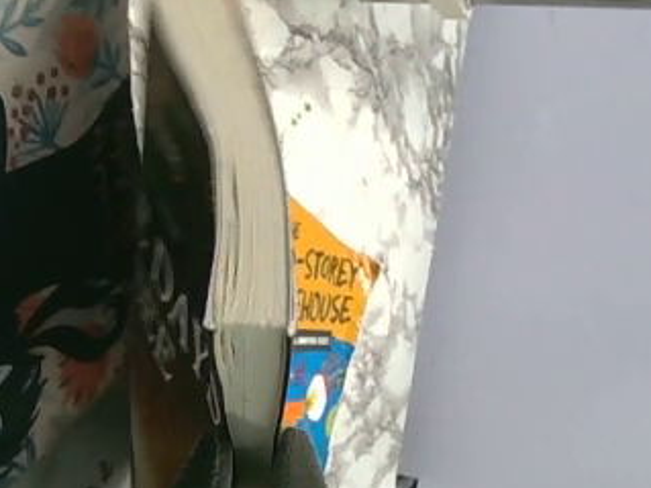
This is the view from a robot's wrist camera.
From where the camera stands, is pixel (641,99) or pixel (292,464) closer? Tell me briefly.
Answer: Pixel (292,464) is in front.
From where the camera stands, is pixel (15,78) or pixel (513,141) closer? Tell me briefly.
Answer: Pixel (15,78) is in front.
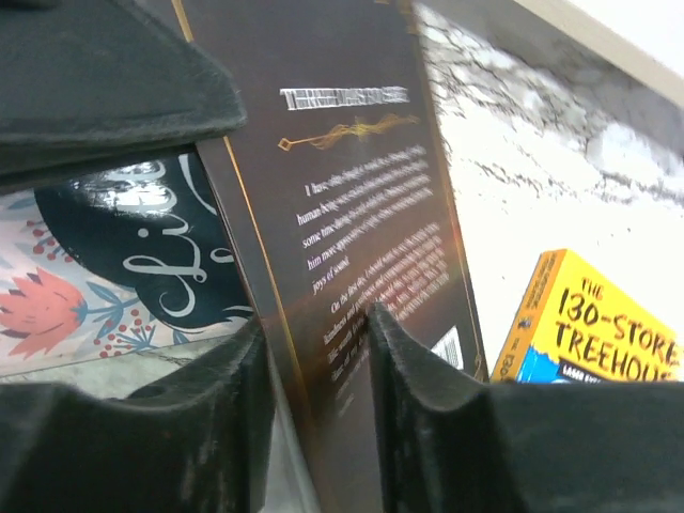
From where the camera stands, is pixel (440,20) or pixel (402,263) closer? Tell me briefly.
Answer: Pixel (402,263) is in front.
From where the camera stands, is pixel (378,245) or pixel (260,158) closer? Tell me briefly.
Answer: Pixel (260,158) is in front.
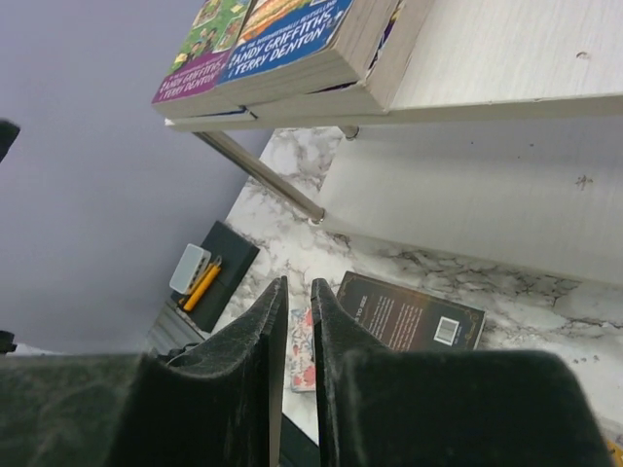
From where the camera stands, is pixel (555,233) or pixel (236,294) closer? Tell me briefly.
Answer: Pixel (555,233) is in front.
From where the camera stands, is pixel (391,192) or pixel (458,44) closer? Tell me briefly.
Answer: Pixel (458,44) is in front.
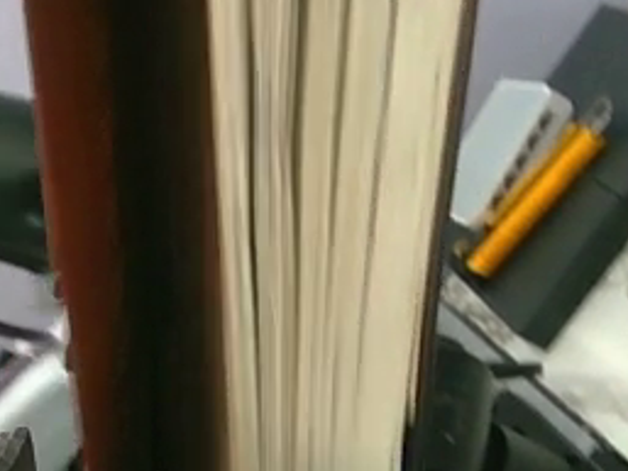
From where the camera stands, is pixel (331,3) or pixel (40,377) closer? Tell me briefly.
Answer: Pixel (331,3) is in front.
